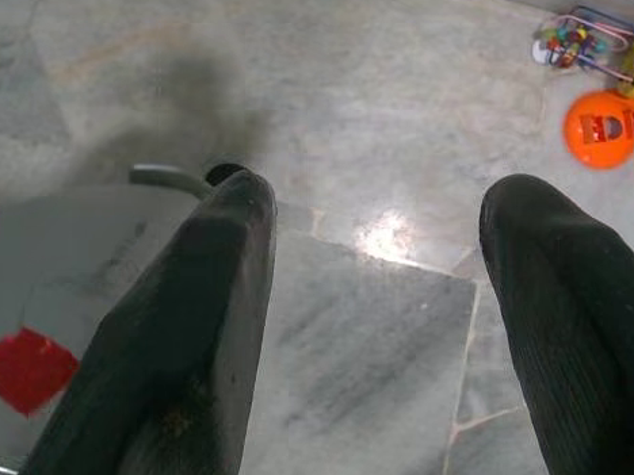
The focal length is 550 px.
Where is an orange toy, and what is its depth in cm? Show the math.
Position in the image: (604, 123)
Edges: (604, 91), (604, 168)
Size in the image = 168 - 91 = 77 px
Physical size ≈ 9.2 cm
Depth = focal length * physical size / size in the image = 550 * 9.2 / 77 = 65.7 cm
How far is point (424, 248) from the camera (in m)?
0.65
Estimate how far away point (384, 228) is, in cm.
65.2
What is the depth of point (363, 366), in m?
0.65
